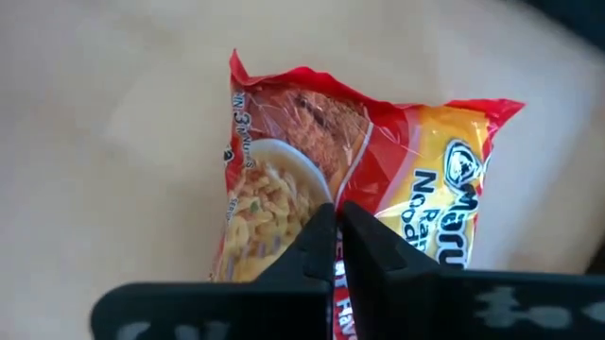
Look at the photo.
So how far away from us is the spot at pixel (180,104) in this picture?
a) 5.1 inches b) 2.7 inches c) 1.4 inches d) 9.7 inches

a) 5.1 inches

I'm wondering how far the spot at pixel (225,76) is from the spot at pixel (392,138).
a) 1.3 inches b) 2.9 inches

b) 2.9 inches

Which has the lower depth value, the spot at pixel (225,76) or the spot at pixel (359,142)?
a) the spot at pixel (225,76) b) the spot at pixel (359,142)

b) the spot at pixel (359,142)

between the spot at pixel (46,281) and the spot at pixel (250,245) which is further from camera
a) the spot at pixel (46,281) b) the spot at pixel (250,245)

a) the spot at pixel (46,281)

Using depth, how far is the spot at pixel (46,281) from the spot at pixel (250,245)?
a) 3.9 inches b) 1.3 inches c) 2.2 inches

a) 3.9 inches

